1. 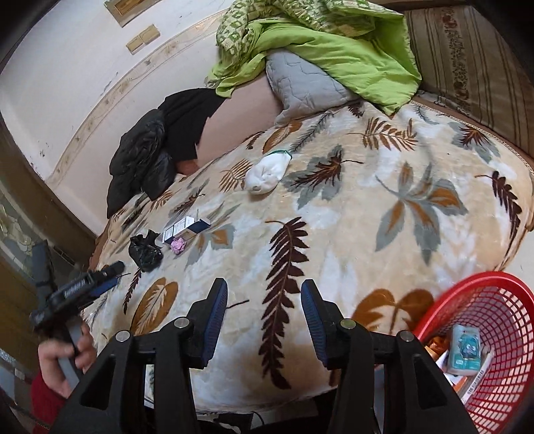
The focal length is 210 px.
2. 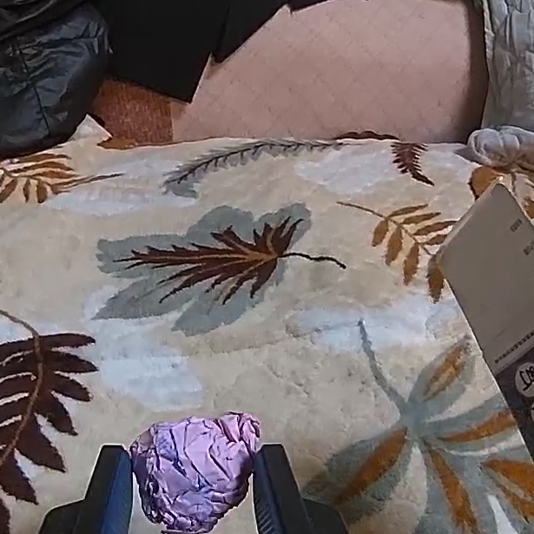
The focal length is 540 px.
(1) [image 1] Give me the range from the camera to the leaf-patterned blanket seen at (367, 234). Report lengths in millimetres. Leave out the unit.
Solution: 224
